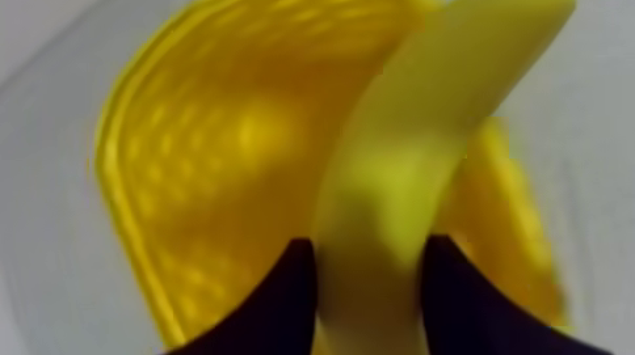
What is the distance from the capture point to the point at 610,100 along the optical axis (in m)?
0.249

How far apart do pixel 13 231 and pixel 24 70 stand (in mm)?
153

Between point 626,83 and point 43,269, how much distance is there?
0.480m

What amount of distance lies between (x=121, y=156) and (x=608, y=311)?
0.941 ft

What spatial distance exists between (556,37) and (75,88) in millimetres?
353

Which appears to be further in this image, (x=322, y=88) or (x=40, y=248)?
(x=40, y=248)

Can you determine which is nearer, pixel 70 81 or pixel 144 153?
pixel 144 153

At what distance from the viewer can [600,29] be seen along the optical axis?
247mm

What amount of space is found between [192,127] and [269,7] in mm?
87

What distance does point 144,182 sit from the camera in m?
0.264

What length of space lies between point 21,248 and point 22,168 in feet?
0.256

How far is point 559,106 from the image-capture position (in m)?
0.261

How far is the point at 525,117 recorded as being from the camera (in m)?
0.268

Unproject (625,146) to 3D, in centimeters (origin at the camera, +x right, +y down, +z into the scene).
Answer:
(17.3, -1.7, 24.9)

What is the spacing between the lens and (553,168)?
0.265 meters

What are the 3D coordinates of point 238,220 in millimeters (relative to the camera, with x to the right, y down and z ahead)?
(-47, 26, 299)

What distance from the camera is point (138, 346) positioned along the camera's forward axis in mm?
382

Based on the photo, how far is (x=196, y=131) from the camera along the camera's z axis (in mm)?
280

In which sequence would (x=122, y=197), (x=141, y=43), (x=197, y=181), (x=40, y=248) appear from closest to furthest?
(x=122, y=197)
(x=197, y=181)
(x=141, y=43)
(x=40, y=248)

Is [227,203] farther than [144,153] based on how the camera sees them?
Yes

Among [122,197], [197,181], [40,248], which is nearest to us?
[122,197]

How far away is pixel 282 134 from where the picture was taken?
297mm

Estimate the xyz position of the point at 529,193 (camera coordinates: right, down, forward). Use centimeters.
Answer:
(12.0, 1.0, 27.2)
